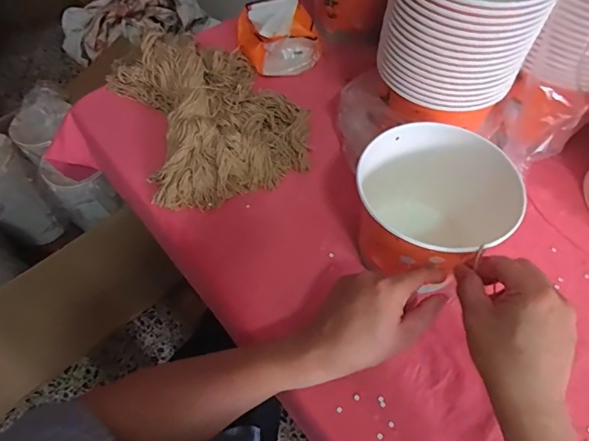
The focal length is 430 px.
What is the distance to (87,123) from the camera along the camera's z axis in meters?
0.696

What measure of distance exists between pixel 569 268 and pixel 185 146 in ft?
1.704

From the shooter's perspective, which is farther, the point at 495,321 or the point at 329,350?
the point at 329,350

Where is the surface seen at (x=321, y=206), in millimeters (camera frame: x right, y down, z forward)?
(36, -19, 585)

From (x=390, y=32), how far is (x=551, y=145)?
0.259 m

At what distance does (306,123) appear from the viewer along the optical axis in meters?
0.632

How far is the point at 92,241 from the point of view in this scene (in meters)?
0.910

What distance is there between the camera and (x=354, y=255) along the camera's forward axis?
538 mm

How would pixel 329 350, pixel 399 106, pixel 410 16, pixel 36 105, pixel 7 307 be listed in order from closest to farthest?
pixel 329 350 < pixel 410 16 < pixel 399 106 < pixel 7 307 < pixel 36 105

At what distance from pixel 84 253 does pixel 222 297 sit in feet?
1.782

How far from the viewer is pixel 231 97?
24.62 inches

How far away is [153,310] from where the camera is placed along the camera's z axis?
128.9cm

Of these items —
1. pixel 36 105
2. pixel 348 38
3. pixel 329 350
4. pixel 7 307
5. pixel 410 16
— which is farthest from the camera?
pixel 36 105

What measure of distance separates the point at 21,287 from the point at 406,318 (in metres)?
0.817

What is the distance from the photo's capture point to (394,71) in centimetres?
51.6

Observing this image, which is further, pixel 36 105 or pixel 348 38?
pixel 36 105

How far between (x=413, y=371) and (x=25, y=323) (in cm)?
83.3

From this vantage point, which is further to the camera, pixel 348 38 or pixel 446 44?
pixel 348 38

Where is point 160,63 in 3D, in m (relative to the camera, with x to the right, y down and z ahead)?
(-0.212, -0.247, 0.667)

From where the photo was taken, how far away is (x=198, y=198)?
1.909ft

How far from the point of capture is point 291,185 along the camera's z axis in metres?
0.603

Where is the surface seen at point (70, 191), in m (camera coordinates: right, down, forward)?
(-0.540, -0.071, 1.017)

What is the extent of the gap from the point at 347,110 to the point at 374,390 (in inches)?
14.65
